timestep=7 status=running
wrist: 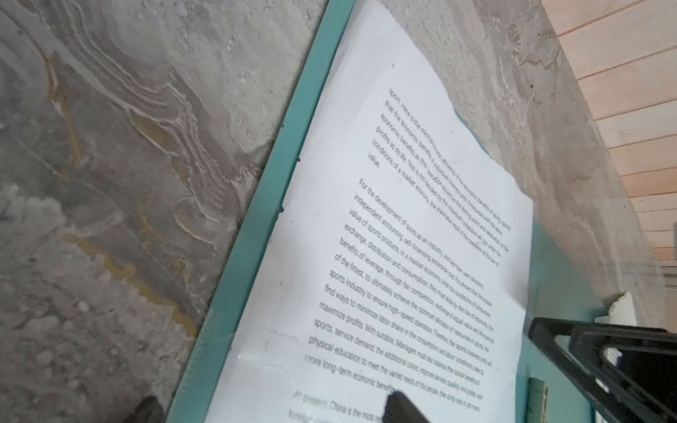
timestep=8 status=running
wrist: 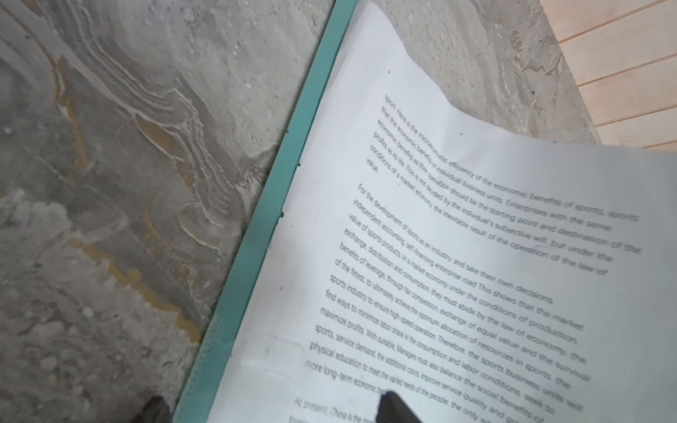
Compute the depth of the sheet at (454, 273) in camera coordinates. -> It's 19.9 cm away.
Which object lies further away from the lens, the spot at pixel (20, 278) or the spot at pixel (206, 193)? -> I think the spot at pixel (206, 193).
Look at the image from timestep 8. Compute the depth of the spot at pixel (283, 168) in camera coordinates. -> About 12.5 cm from the camera.
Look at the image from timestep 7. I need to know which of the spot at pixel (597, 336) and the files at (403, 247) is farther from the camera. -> It's the spot at pixel (597, 336).
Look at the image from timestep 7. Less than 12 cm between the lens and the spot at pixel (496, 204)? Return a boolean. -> False
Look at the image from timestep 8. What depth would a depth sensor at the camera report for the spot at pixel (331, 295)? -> Around 13.9 cm.
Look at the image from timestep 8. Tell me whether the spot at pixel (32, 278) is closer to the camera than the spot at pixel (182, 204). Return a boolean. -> True
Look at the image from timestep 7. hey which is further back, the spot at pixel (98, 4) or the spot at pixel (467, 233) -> The spot at pixel (467, 233) is farther.
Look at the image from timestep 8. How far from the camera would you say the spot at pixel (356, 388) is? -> 14.6 cm or so.
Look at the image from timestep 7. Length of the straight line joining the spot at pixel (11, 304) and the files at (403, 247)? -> It comes to 15.1 cm.
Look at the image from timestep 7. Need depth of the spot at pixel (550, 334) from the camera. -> It's roughly 26.2 cm from the lens.
